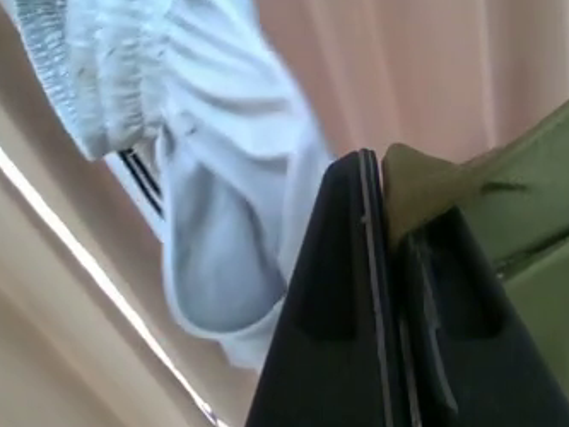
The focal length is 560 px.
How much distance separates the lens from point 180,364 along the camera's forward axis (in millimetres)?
801

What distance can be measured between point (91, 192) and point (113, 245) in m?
0.077

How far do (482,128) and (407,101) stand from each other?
129 mm

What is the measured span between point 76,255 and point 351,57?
0.374m

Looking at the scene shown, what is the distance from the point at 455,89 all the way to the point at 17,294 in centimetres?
55.0

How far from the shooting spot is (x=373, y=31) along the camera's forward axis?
0.594 meters

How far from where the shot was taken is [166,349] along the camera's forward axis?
0.773 metres

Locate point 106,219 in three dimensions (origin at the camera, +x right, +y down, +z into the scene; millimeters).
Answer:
(-195, 6, 639)

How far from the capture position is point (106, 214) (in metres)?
0.638

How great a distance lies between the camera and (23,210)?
571mm

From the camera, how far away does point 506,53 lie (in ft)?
2.153

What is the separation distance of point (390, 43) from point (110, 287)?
436 mm

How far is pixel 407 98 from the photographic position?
655 mm

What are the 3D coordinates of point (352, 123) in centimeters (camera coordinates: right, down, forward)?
(8.2, -10.6, 64.8)

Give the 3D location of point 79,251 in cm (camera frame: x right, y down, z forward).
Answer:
(-22.4, 4.2, 64.0)

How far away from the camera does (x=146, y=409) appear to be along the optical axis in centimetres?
81.9

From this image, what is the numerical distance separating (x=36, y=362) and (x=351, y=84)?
0.490 m

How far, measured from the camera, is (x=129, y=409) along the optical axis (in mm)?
804
